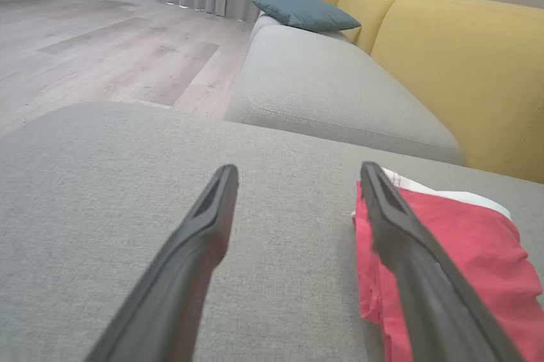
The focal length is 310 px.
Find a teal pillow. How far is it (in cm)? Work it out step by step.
Location: (307, 13)
Endpoints: (252, 0), (359, 25)
Size in pixels = √((359 − 252)² + (25 − 0)²) = 110 px
Physical size ≈ 63.0 cm
Distance = focal length × physical size / size in pixels = 310 × 63.0 / 110 = 177.5 cm
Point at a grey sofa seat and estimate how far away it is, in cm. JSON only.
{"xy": [315, 90], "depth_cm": 72.8}
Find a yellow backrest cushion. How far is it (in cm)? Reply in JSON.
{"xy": [539, 80], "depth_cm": 62.6}
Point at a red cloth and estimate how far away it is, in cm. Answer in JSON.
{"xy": [474, 232], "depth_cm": 23.8}
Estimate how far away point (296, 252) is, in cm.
26.3
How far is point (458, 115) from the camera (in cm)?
83.6
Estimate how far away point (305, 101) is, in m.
0.679
